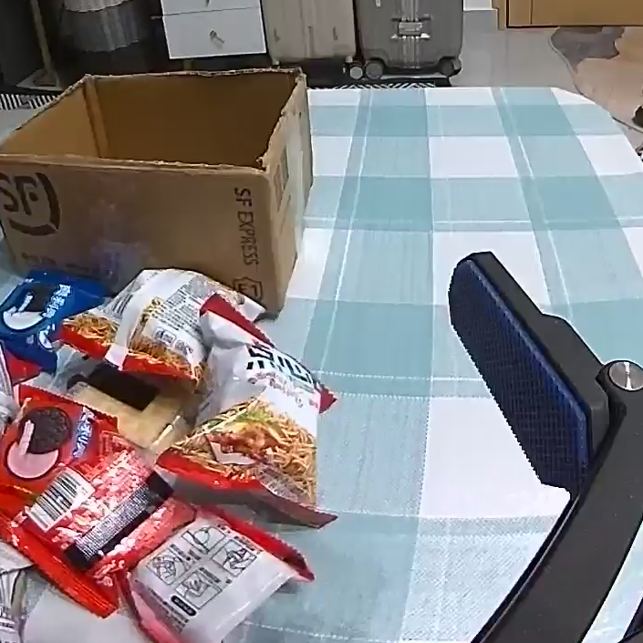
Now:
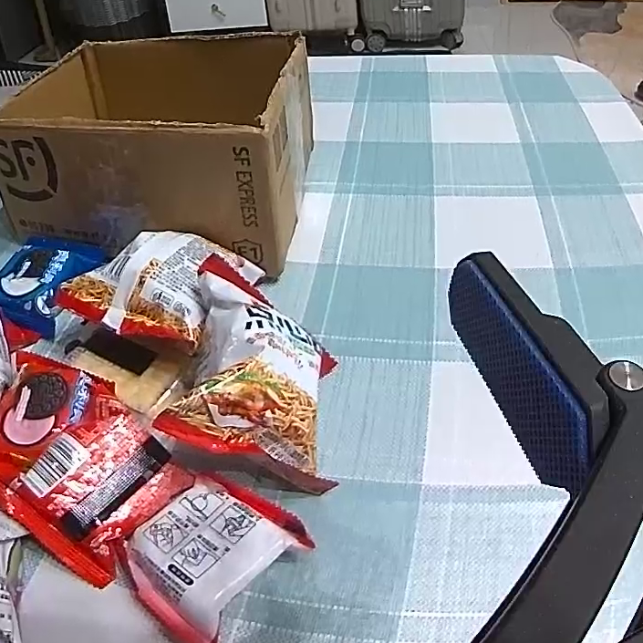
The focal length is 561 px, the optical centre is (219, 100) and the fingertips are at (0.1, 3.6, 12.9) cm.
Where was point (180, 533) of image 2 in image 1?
[182, 565]
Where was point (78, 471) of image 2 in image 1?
[82, 505]
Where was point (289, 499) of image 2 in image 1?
[289, 532]
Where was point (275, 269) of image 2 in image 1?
[275, 306]
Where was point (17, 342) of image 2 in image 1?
[19, 375]
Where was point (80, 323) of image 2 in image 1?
[82, 358]
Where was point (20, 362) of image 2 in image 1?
[23, 396]
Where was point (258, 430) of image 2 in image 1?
[259, 467]
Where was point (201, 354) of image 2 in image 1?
[202, 392]
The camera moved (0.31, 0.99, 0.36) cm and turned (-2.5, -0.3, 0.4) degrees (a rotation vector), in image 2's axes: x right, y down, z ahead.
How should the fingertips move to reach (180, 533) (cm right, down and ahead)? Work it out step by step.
Match in image 1: (182, 565)
Lens distortion: too large to triangulate
Depth by eye: about 18.3 cm
Right of the camera: about -1.6 cm
Down from the camera: about 18.1 cm
From the fingertips = (right, down, depth) - fingertips = (-1.6, 18.1, 18.3) - (0.1, 3.6, 12.9) = (-1.7, 14.5, 5.4) cm
If I closed now, would that point be between the fingertips? no
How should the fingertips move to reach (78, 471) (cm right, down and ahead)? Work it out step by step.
Match in image 1: (82, 505)
Lens distortion: too large to triangulate
Depth by eye: about 20.1 cm
Right of the camera: about -6.2 cm
Down from the camera: about 16.3 cm
From the fingertips = (right, down, depth) - fingertips = (-6.2, 16.3, 20.1) - (0.1, 3.6, 12.9) = (-6.3, 12.7, 7.2) cm
If I closed now, would that point be between the fingertips? no
